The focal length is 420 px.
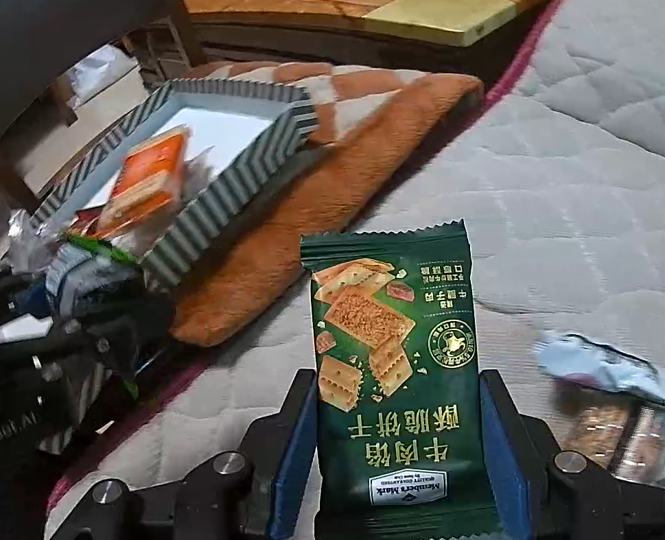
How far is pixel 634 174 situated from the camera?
0.279m

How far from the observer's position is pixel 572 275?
0.239 meters

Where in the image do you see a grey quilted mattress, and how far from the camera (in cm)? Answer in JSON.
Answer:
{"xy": [661, 144], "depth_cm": 28.7}

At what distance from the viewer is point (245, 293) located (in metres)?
0.270

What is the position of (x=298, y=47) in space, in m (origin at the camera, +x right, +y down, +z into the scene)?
(-0.070, -0.391, 0.674)

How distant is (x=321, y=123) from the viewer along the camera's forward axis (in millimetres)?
362

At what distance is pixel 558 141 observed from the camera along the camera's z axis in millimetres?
320

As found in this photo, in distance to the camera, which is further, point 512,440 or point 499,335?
point 499,335

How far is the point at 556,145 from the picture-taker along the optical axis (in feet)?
1.037

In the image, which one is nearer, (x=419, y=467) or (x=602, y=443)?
(x=419, y=467)

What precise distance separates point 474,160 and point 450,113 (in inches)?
2.49

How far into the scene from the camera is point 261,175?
306 mm

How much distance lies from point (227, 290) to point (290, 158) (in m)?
0.124

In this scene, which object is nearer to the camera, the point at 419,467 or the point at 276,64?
the point at 419,467

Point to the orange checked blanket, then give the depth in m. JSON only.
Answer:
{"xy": [277, 261], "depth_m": 0.281}

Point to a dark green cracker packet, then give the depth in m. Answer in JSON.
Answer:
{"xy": [394, 377], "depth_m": 0.109}

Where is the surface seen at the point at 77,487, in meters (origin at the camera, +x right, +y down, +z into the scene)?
(-0.181, 0.146, 0.223)

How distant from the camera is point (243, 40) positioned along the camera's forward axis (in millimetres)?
764

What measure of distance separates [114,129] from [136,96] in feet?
5.305

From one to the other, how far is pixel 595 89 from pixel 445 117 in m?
0.158
